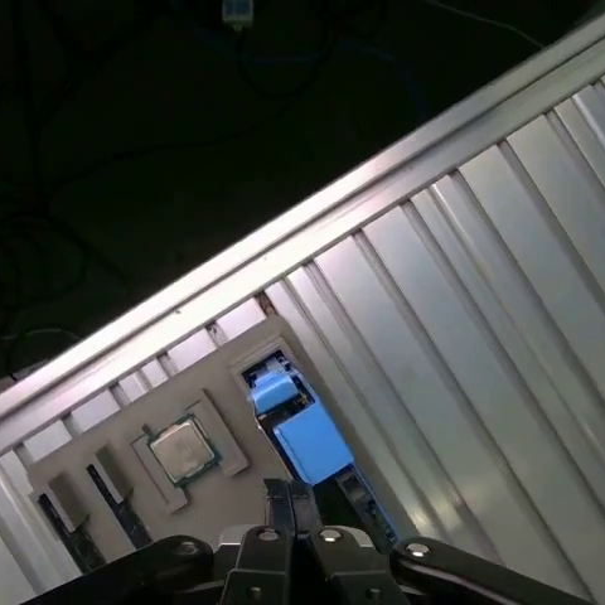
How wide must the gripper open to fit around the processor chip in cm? 3.5 centimeters
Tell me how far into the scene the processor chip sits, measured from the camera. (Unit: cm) 32.7 centimeters
